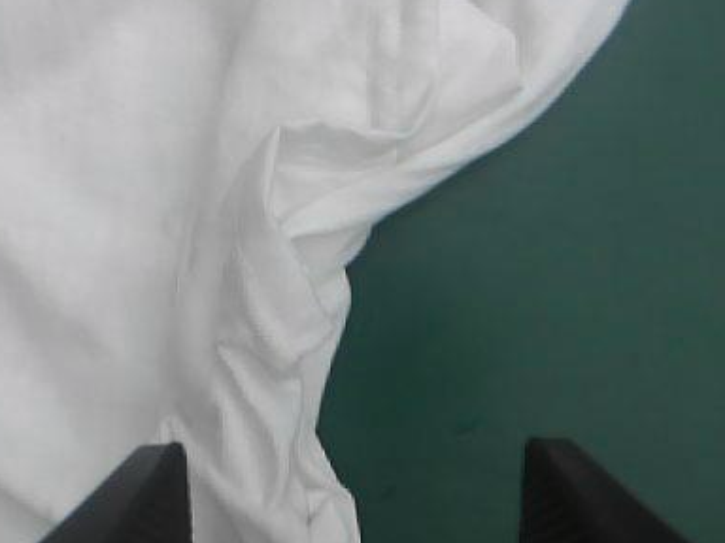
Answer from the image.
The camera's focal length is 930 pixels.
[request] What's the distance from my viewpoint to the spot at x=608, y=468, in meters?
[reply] ~0.293 metres
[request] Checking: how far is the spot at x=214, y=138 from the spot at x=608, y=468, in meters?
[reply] ~0.158 metres
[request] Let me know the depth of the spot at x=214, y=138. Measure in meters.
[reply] ~0.282 metres
